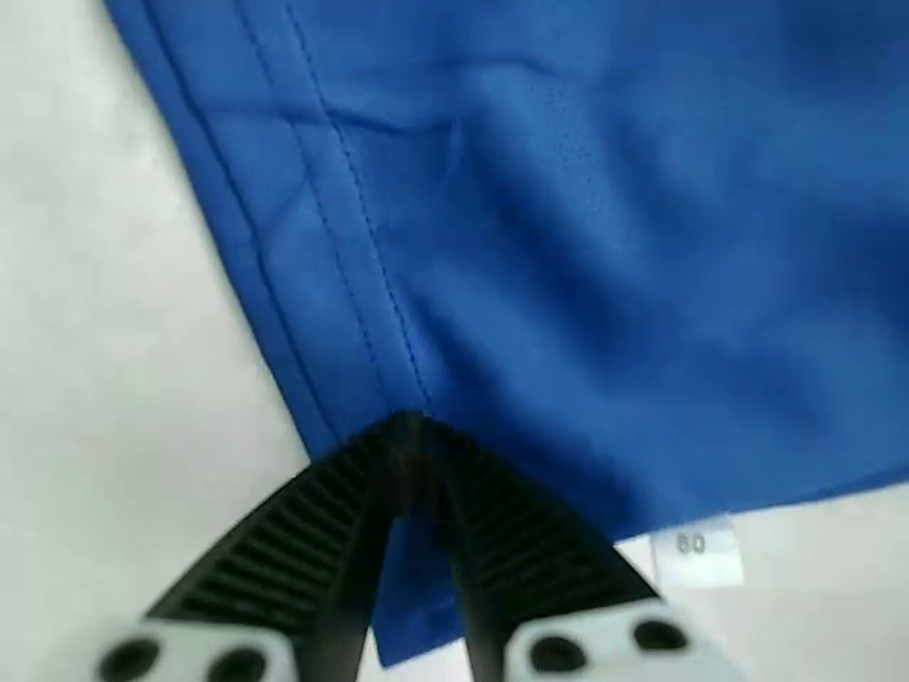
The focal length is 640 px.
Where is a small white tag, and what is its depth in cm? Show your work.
Pixel: (696, 554)
Endpoints: (654, 561), (737, 549)
Size in the image = √((737 − 654)² + (561 − 549)²) = 84 px
Real size ≈ 1.7 cm
Distance = focal length × real size ÷ size in the image = 640 × 1.7 ÷ 84 = 13.0 cm
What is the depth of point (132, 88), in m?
0.120
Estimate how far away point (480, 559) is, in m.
0.091
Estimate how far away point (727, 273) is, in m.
0.126
